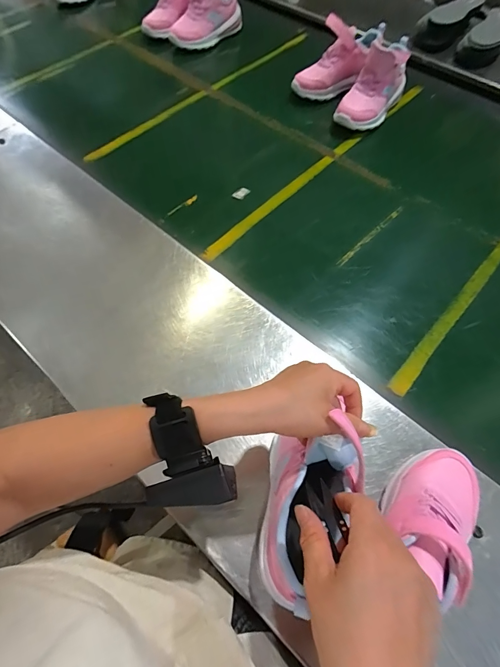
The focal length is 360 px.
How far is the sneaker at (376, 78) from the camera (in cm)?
71.5
